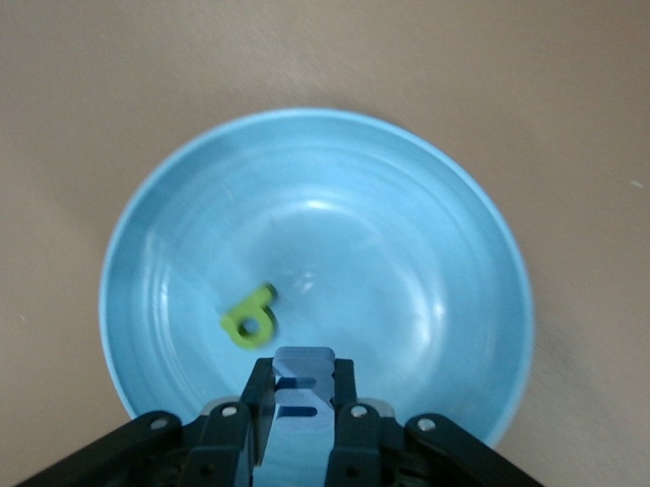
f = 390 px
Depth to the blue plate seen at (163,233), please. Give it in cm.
Approximately 18.9 centimetres.
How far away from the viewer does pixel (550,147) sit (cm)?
Approximately 18.3 centimetres.
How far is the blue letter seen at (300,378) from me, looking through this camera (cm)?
Approximately 14.3 centimetres.
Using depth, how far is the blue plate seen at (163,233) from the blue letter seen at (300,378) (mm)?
Approximately 99 millimetres.
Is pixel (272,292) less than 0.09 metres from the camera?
No.
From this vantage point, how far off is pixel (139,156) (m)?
Approximately 0.198 metres.
